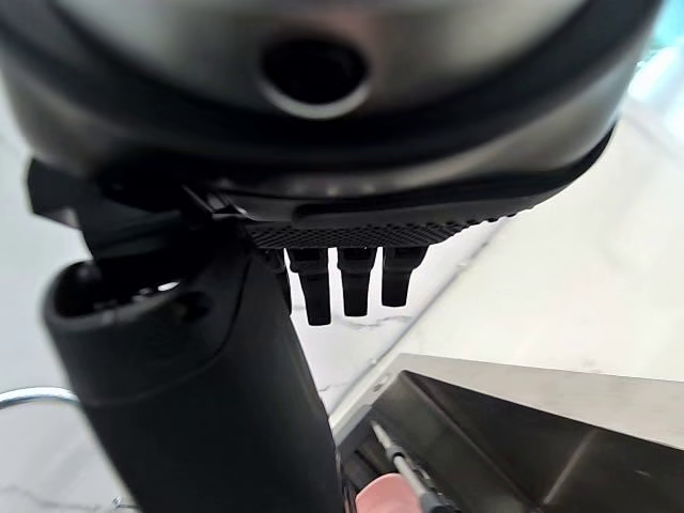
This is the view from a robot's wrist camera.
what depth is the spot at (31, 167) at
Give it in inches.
2.1
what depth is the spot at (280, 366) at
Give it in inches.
2.8
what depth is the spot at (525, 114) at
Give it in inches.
2.1
